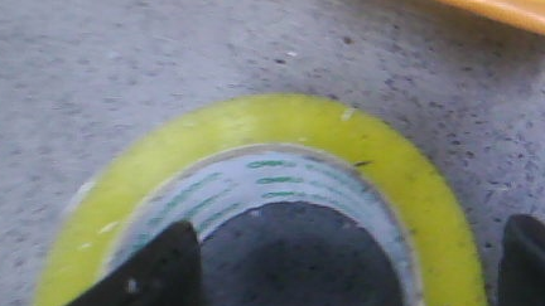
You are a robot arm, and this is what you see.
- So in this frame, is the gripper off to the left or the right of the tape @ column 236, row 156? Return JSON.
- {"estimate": "right"}
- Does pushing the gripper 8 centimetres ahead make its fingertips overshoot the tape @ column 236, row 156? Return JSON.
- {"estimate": true}
